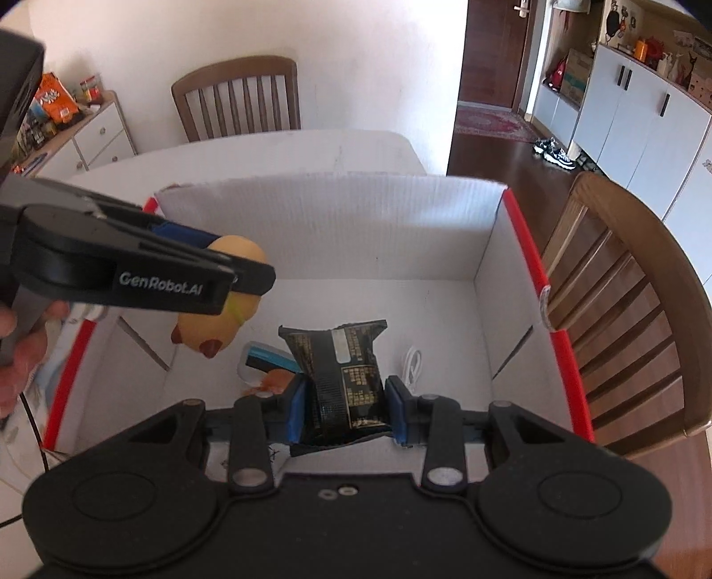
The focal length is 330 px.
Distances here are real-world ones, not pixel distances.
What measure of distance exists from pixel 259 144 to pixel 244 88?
0.71m

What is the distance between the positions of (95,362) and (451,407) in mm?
199

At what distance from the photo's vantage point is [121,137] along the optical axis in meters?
0.95

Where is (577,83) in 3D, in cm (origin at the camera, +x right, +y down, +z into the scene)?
(156.5, -151.5, 146.9)

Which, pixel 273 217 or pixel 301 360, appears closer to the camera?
pixel 301 360

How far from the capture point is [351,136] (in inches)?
18.55

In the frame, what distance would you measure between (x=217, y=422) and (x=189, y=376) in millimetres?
192

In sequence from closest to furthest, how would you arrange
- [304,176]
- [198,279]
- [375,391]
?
[198,279] < [375,391] < [304,176]

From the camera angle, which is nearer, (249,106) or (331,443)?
(331,443)

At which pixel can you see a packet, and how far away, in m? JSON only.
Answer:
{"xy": [341, 379], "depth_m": 0.129}

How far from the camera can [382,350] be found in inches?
10.14

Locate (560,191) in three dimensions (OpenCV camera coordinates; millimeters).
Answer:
(1305, -700, 1658)

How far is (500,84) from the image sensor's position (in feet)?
7.06

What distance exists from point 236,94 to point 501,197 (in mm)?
1101

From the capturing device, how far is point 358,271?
0.29m

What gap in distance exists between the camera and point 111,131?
0.88 m

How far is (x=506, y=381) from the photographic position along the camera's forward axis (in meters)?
0.21

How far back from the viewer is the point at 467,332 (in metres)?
0.26
